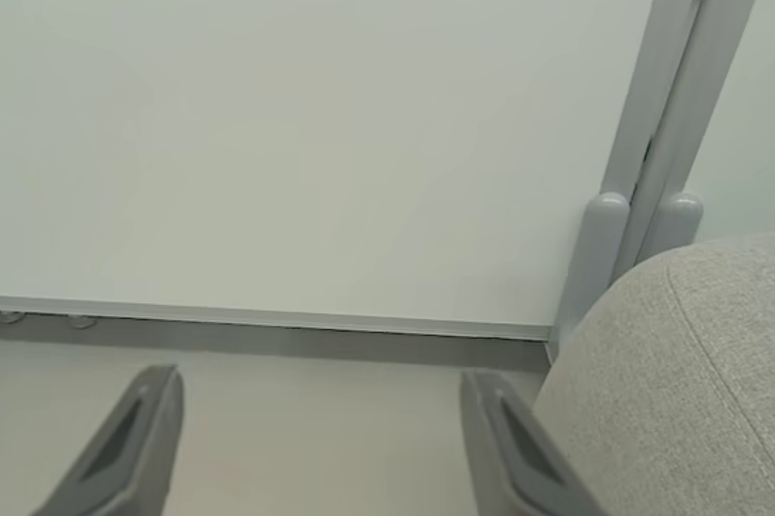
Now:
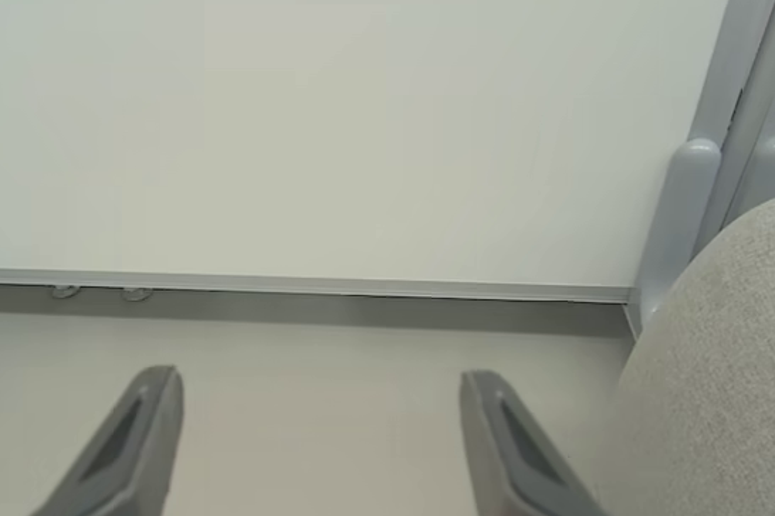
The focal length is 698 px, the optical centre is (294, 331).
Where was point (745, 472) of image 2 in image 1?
[625, 495]
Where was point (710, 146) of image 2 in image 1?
[619, 199]
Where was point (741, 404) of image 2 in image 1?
[624, 435]
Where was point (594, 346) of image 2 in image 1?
[517, 380]
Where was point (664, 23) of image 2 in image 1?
[577, 87]
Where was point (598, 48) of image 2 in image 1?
[518, 108]
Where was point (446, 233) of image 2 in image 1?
[381, 271]
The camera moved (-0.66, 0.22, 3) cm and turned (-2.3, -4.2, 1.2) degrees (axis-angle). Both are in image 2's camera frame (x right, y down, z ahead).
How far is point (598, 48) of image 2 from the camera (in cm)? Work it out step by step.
In image 1: (518, 108)
Lens distortion: small
With the camera's turn undone = (518, 108) rotated by (2.3, 4.2, -1.2) degrees = (574, 65)
Parallax in x = 574 − 598 = -24 px
Pixels from centre = 574 − 294 = 280 px
Depth = (focal length × move right − pixels from centre × move ahead) ÷ parallax = (698 × (-0.66) − 280 × 3) ÷ (-24) = (-460.68 − 840) ÷ (-24) = -1300.68 ÷ (-24) = 54.2 cm
